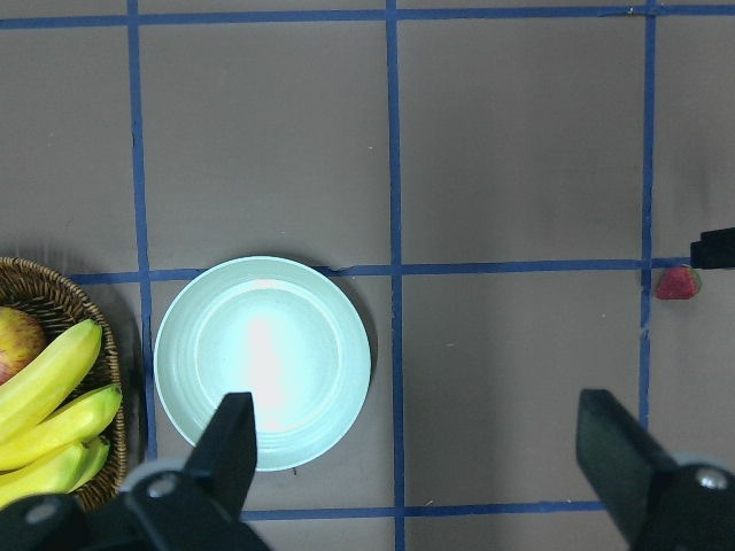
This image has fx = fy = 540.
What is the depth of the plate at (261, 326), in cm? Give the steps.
Real size ≈ 19.7 cm
Edges: (162, 321), (363, 399)
Size in pixels = √((363 - 162)² + (399 - 321)²) = 216 px
Depth = focal length · real size / size in pixels = 540 · 19.7 / 216 = 49.2 cm
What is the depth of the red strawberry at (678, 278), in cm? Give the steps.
Real size ≈ 3.0 cm
Edges: (678, 266), (678, 299)
Size in pixels = 299 - 266 = 33 px
Depth = focal length · real size / size in pixels = 540 · 3.0 / 33 = 49.1 cm
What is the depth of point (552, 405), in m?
0.52
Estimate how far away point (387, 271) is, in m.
0.51
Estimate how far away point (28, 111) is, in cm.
49.7
